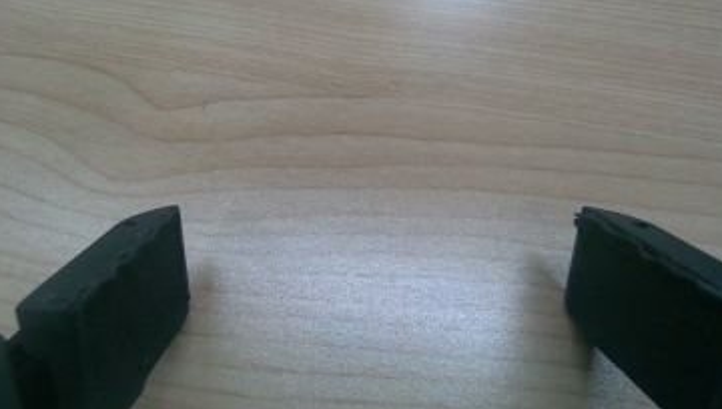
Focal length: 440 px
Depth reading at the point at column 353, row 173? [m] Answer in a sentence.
Measured from the camera, the point at column 353, row 173 is 0.116 meters away.
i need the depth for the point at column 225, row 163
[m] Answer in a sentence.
The point at column 225, row 163 has a depth from the camera of 0.116 meters.
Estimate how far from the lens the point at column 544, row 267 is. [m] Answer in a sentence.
The depth of the point at column 544, row 267 is 0.107 meters.
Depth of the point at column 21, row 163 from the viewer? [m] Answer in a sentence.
The depth of the point at column 21, row 163 is 0.113 meters.
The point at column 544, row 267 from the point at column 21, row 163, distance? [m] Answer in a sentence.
The 3D distance between the point at column 544, row 267 and the point at column 21, row 163 comes to 0.139 meters.
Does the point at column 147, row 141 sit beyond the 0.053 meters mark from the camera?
Yep.
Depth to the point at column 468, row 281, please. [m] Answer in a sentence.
The camera is separated from the point at column 468, row 281 by 0.104 meters.
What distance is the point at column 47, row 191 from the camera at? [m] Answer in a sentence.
The distance between the lens and the point at column 47, row 191 is 0.109 meters.
